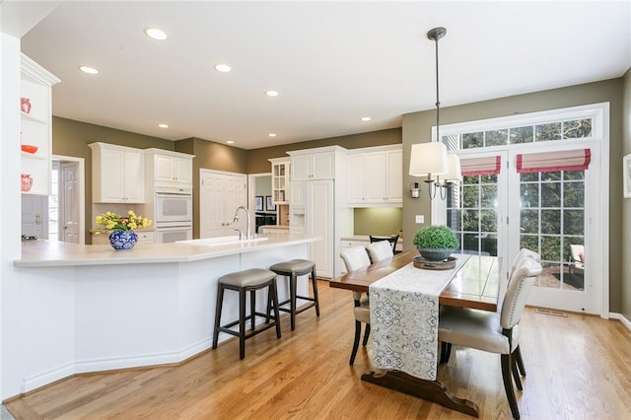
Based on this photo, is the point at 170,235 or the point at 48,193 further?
the point at 170,235

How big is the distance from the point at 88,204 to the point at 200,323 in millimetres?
3838

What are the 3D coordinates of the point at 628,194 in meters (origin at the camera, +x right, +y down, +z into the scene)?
(3.16, -0.15, 3.18)

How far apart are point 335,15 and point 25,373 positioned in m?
3.27

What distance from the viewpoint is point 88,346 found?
7.75 ft

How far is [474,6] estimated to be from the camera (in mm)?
2230

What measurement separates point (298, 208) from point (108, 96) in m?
3.29

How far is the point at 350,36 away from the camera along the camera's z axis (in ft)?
8.61

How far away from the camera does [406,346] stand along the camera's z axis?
1991mm

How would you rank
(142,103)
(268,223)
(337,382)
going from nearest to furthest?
(337,382) → (142,103) → (268,223)

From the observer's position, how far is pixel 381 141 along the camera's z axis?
18.3ft

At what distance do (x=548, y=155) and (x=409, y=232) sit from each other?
75.1 inches

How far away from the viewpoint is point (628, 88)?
321 centimetres

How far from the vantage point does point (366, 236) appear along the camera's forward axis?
5.79 metres

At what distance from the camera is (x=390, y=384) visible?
2145 mm

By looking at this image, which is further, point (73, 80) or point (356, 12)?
point (73, 80)

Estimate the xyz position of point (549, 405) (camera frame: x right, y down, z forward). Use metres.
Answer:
(1.46, 1.22, 1.97)

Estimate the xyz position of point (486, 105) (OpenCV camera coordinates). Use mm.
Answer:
(2209, -1343, 4074)

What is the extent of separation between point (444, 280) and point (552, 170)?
2.69 m

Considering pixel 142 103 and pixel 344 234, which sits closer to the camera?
pixel 142 103

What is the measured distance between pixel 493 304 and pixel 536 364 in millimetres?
1334

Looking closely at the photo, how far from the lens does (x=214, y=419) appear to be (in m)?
1.84

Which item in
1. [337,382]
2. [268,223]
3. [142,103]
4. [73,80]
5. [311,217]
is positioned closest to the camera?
[337,382]
